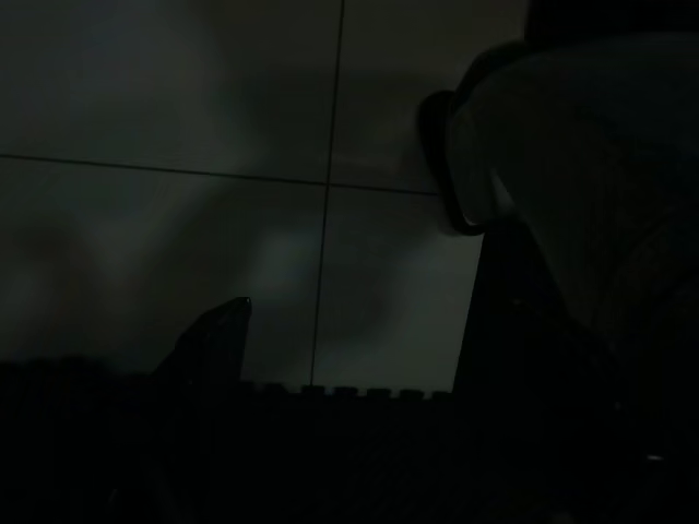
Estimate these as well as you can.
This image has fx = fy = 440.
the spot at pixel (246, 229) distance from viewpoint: 0.57 m
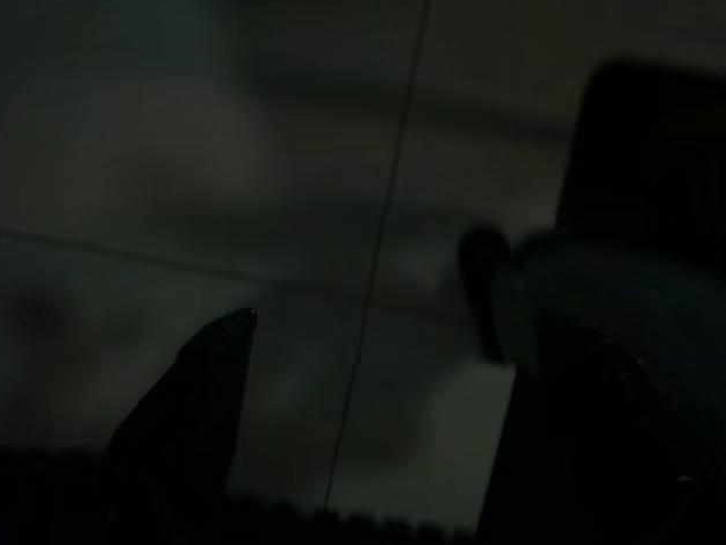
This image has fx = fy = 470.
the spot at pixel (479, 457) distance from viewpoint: 0.65 m
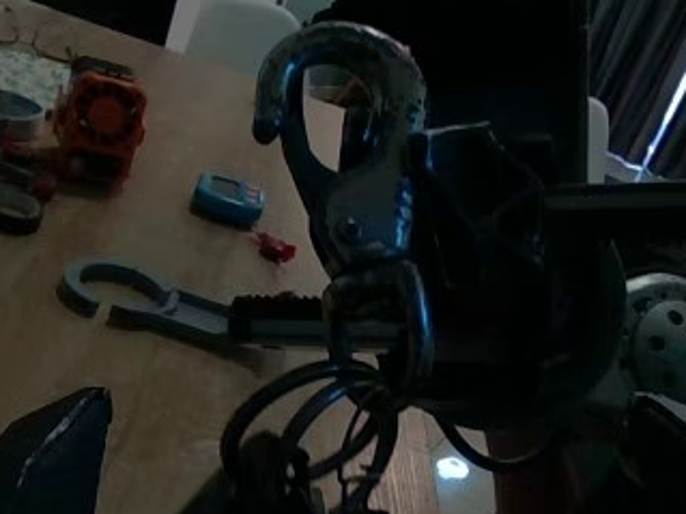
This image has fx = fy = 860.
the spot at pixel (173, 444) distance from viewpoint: 0.39 m
